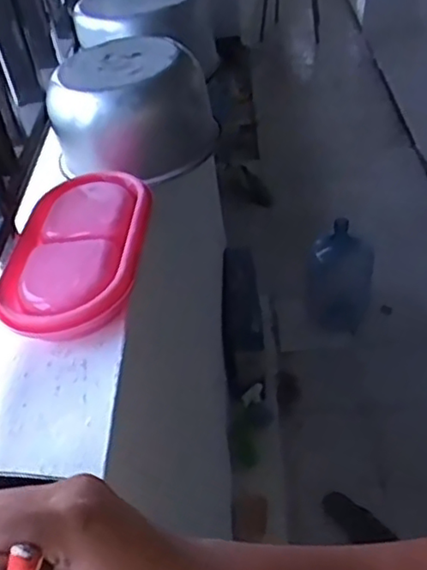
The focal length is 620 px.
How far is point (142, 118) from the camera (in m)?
0.78
